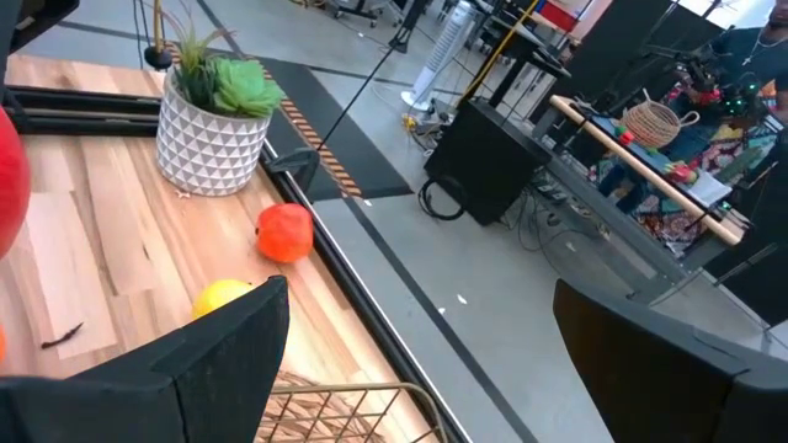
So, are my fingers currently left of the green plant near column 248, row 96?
no

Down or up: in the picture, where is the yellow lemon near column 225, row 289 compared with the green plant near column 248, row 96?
down

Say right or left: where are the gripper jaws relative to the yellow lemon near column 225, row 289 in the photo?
right

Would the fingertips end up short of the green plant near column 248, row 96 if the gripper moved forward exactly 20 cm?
yes

